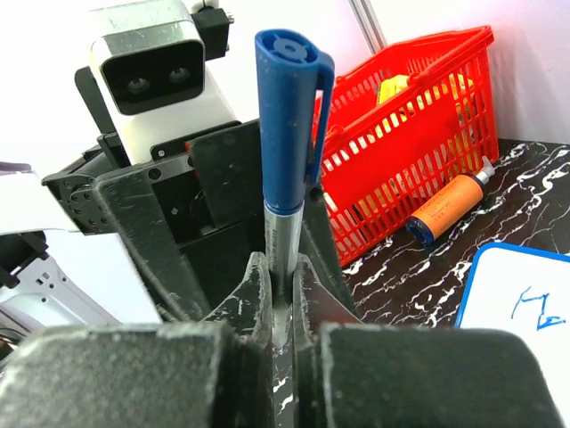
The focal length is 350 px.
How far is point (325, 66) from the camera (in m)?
0.07
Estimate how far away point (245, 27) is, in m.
0.71
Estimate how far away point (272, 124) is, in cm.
7.2
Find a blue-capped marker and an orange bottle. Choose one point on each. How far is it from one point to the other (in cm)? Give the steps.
Blue-capped marker: at (294, 70), depth ≈ 6.2 cm
Orange bottle: at (451, 202), depth ≈ 56.3 cm
Gap across the image ≈ 26.4 cm
Depth gap = 56.3 − 6.2 = 50.1 cm
Total distance = √(gap across the image² + depth gap²) = √(26.4² + 50.1²) = 56.6 cm
